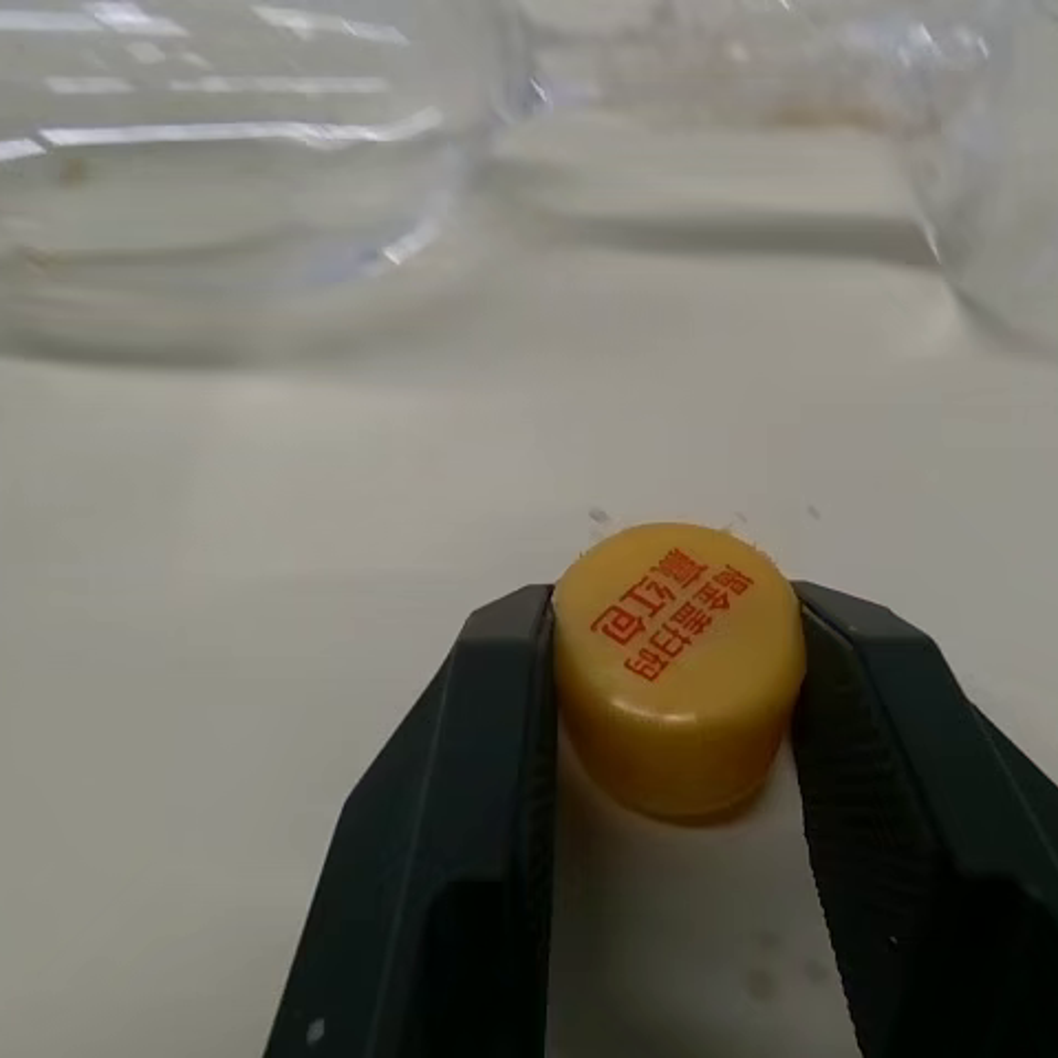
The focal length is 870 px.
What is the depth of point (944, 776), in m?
0.06
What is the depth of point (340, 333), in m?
0.15
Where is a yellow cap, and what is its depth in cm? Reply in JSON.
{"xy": [677, 649], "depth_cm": 8.5}
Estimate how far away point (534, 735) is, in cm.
7.0
